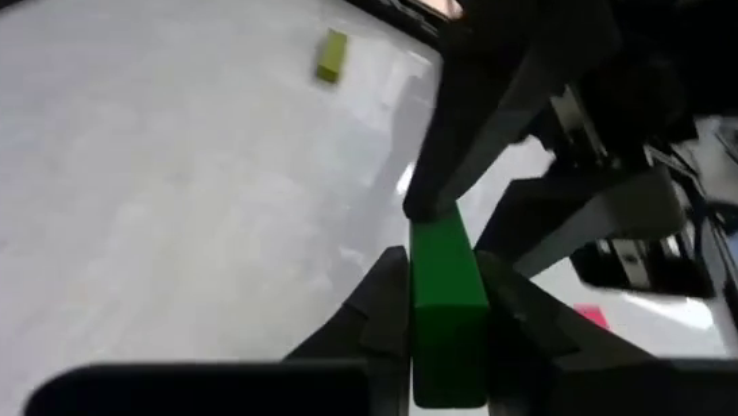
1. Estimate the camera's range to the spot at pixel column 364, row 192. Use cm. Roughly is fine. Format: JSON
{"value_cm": 36}
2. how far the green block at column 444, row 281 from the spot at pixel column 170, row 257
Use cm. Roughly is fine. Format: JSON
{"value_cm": 23}
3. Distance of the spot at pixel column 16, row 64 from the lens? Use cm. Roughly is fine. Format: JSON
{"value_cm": 32}
